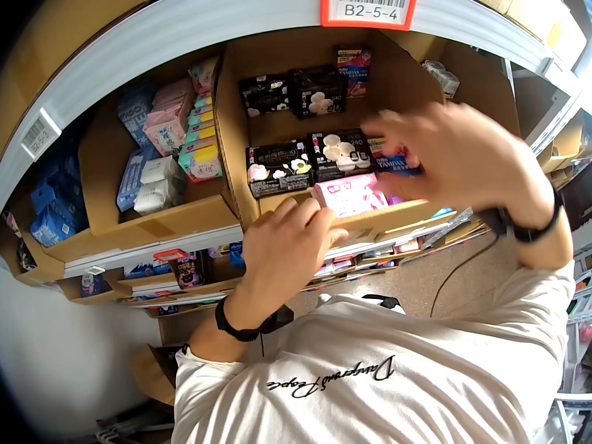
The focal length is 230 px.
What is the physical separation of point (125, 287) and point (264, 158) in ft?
2.617

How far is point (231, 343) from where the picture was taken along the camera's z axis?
0.318 meters

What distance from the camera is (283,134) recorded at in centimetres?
46.2

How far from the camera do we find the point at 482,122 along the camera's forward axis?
0.397ft

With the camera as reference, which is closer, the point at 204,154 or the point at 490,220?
the point at 490,220

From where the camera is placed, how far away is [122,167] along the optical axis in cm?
40.8

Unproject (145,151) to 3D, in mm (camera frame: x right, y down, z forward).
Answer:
(-348, -156, 419)

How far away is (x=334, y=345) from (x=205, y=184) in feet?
1.202

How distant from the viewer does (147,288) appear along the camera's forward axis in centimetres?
71.1

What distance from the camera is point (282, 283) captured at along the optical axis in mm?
236

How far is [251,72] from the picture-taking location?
41.8 cm

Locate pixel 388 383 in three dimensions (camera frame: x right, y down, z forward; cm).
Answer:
(8.4, 15.6, 16.5)

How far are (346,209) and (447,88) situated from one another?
1.762ft

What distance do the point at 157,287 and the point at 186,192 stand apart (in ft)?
1.668

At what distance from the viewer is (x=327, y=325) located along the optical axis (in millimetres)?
351

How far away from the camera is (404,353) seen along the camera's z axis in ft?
0.640

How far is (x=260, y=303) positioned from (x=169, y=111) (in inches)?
16.36

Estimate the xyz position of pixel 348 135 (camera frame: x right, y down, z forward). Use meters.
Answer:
(0.091, -0.154, 0.377)

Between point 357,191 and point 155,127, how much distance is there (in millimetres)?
417

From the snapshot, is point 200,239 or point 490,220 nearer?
point 490,220
